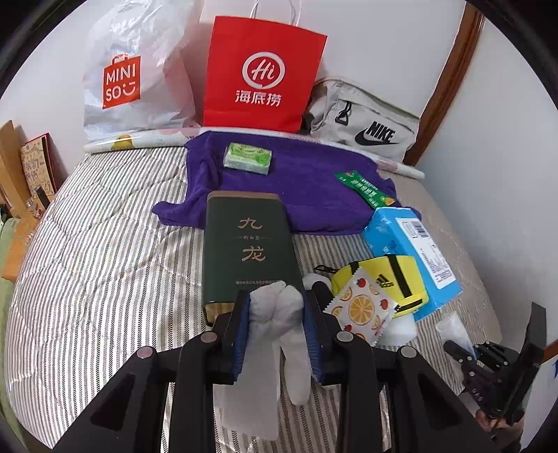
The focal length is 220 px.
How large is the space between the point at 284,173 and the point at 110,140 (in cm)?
35.0

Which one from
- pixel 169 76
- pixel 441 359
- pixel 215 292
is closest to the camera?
pixel 215 292

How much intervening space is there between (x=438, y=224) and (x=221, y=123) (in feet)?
1.844

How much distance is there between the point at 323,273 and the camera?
0.249 metres

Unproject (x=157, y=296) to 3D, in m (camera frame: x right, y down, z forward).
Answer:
(-0.118, 0.054, 0.186)

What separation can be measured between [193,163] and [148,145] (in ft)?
0.512

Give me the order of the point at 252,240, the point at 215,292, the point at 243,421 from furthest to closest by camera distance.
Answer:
the point at 252,240, the point at 215,292, the point at 243,421

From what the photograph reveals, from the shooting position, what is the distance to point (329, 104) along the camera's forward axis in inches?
16.33

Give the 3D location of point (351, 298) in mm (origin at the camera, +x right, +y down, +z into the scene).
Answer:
(69, 51, 181)

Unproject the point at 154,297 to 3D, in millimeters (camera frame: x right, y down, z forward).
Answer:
(-121, 55, 185)

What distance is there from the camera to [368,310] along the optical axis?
6.97 inches

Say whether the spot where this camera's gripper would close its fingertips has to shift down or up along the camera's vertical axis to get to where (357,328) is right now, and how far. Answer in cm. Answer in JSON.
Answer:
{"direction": "down", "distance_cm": 4.1}

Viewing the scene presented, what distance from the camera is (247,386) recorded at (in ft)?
0.282

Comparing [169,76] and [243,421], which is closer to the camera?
[243,421]

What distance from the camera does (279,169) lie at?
0.360m

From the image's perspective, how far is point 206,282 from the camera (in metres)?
0.146

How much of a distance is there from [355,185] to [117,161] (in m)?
0.455

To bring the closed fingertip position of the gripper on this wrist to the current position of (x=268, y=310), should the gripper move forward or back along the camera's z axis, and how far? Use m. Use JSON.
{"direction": "back", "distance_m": 0.027}

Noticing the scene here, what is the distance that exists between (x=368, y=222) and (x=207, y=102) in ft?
1.269

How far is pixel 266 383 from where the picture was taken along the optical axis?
3.44 inches

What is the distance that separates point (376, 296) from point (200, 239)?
0.659ft

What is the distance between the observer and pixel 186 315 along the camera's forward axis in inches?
7.15

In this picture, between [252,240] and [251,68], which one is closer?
[252,240]

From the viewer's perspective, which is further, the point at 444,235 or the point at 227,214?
the point at 444,235

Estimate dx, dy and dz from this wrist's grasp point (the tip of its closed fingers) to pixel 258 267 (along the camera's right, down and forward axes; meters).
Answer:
(-0.013, -0.016, 0.030)

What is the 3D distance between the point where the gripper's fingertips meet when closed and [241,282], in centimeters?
3.2

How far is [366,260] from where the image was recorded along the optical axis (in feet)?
0.751
